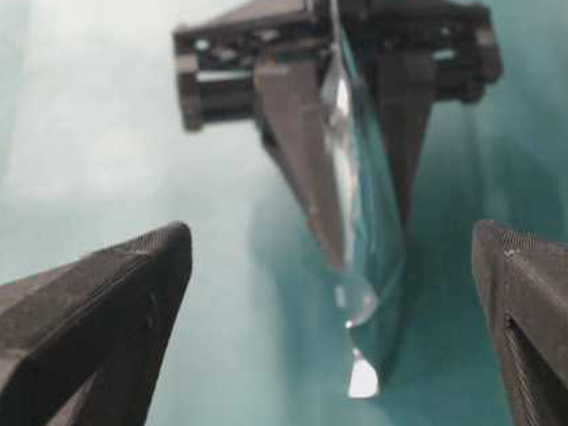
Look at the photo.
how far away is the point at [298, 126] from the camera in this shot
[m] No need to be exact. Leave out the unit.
0.39

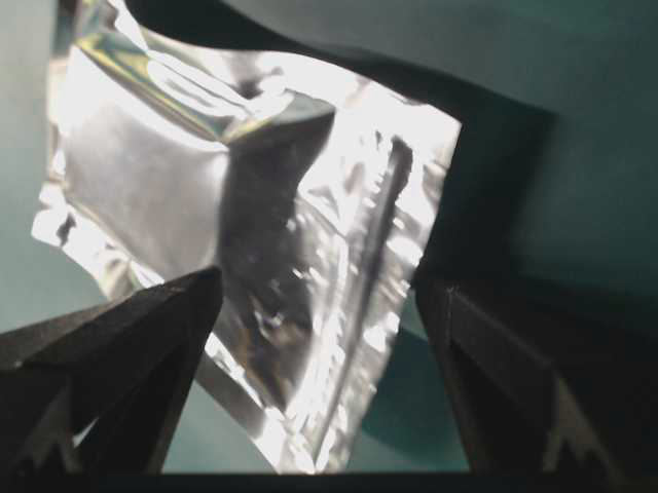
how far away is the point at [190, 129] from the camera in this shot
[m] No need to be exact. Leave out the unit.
0.20

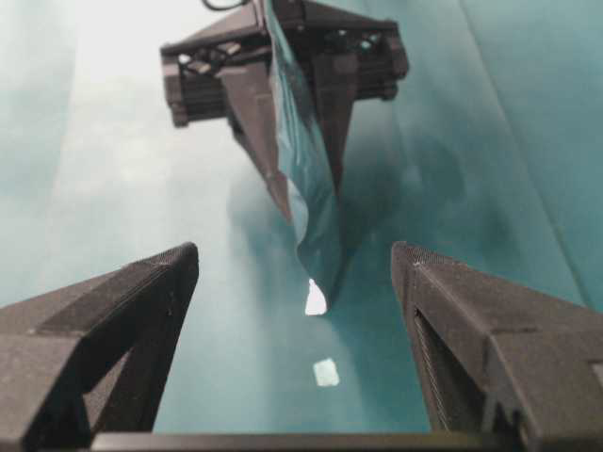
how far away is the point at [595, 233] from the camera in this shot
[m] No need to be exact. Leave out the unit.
0.37

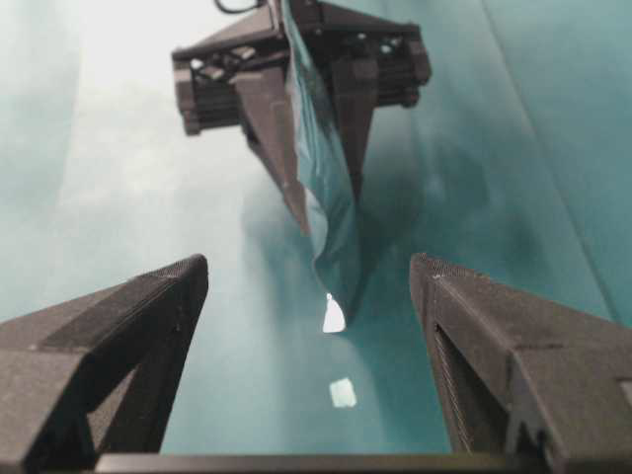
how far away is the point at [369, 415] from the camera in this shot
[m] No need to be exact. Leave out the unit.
0.34

